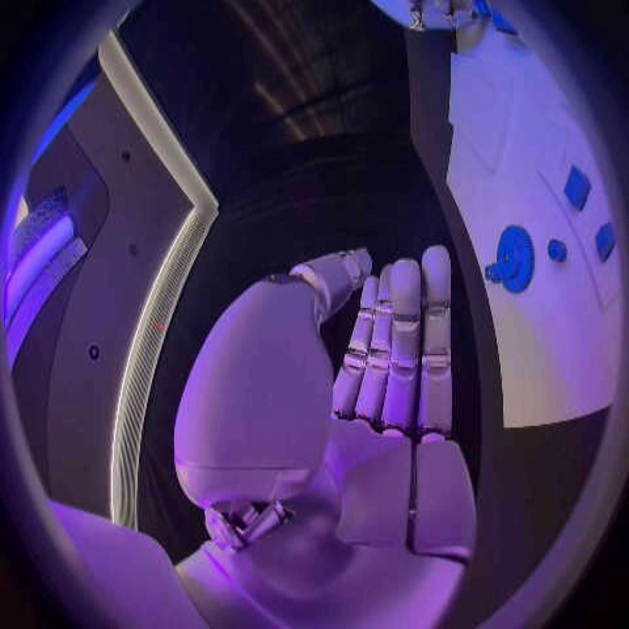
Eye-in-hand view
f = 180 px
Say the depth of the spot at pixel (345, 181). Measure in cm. ~88.3 cm
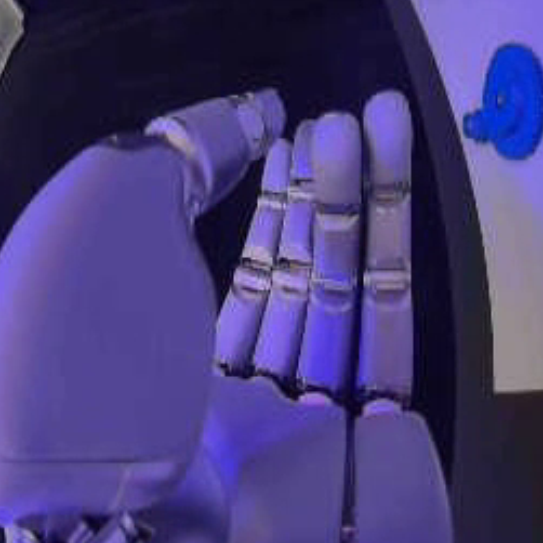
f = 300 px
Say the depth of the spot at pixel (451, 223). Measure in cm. ~30.1 cm
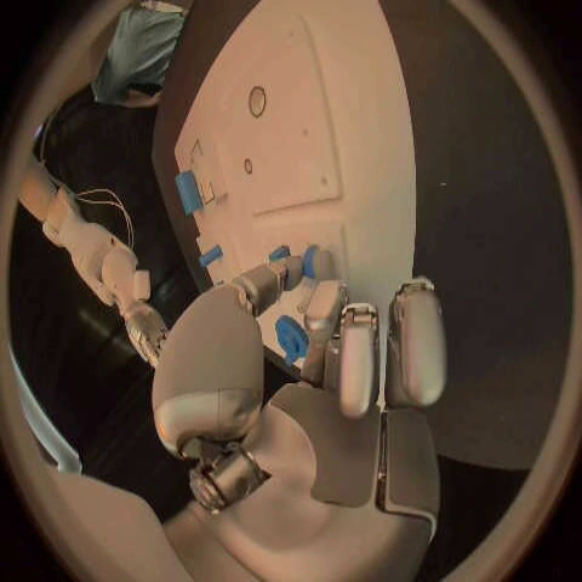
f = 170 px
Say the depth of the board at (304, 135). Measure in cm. ~9.9 cm
